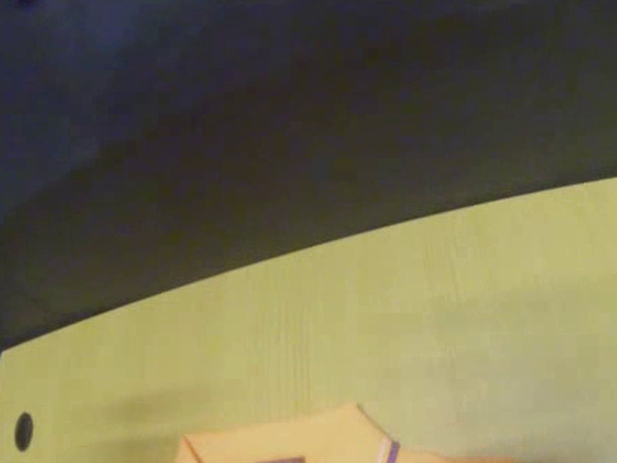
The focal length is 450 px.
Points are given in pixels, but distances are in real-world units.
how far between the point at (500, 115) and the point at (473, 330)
About 18.1 centimetres, straight-line.

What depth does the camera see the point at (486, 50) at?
It's about 25.5 centimetres away.

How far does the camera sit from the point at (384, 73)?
27.6 centimetres or so.

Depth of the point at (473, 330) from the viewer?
Approximately 28.5 centimetres.

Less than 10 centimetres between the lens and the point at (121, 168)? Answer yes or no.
no

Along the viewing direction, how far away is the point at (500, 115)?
I'd estimate 29.3 centimetres.

